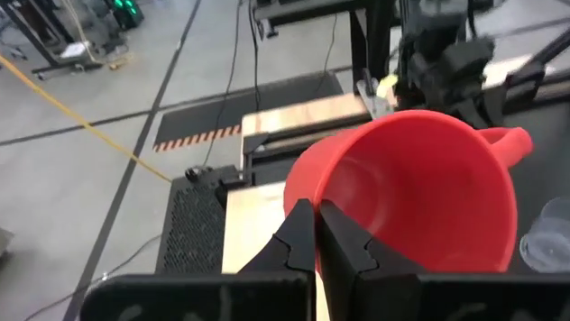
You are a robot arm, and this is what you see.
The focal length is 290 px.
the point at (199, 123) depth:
2.31 m.
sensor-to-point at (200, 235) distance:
0.87 m.
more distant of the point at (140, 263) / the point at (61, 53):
The point at (61, 53).
